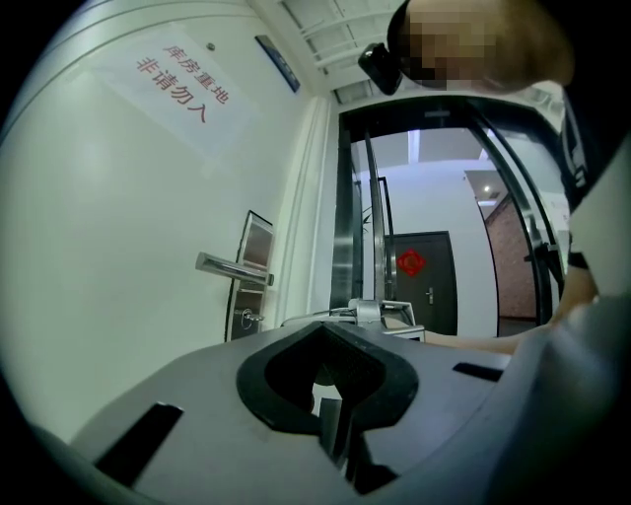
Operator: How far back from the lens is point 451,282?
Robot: roughly 248.1 centimetres
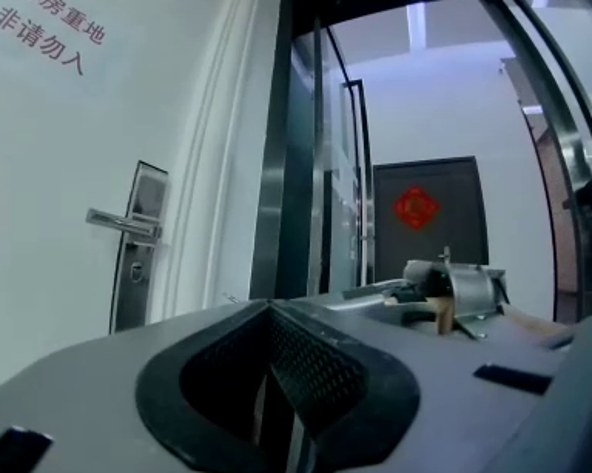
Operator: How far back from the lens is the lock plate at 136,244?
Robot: roughly 36.7 centimetres
